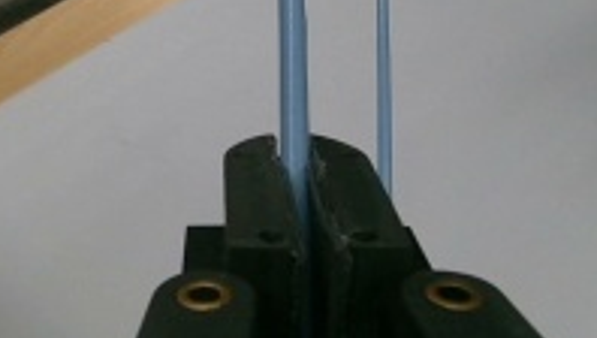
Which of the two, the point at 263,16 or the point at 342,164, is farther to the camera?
the point at 263,16

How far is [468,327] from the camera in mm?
69

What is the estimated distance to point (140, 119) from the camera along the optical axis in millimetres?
442

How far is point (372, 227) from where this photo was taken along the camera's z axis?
84 millimetres

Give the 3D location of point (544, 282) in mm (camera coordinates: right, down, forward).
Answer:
(131, 61, 372)

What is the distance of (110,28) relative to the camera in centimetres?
52.3

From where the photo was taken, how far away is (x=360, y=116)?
443 millimetres

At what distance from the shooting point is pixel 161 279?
36.9 cm

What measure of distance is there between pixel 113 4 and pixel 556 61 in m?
0.349

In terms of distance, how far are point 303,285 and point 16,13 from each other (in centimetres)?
146.8

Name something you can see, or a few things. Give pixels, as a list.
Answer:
- blue wire (290, 49)

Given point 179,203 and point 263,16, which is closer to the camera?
point 179,203

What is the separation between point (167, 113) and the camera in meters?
0.444

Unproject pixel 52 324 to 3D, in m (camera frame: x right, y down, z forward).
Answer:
(-0.137, 0.086, 0.351)

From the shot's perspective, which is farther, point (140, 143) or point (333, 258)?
point (140, 143)

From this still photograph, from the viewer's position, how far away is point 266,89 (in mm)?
459

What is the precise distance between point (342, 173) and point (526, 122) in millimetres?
372

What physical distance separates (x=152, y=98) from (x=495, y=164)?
23.2 cm
